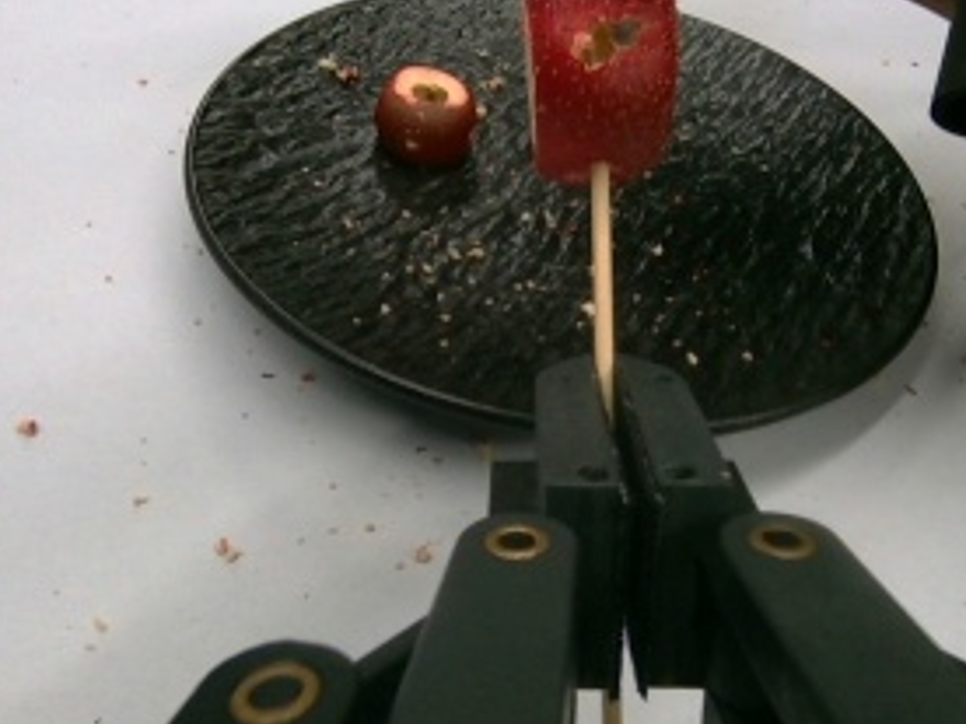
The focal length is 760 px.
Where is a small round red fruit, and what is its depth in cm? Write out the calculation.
Pixel: (425, 113)
Edges: (380, 105), (475, 128)
Apparent span = sqrt((475 - 380)**2 + (128 - 105)**2) = 98 px
Physical span ~ 2.8 cm
Distance from the camera = focal length * physical span / apparent span = 760 * 2.8 / 98 = 21.7 cm
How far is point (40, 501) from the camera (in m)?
0.152
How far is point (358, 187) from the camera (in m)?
0.212
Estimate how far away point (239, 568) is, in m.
0.148
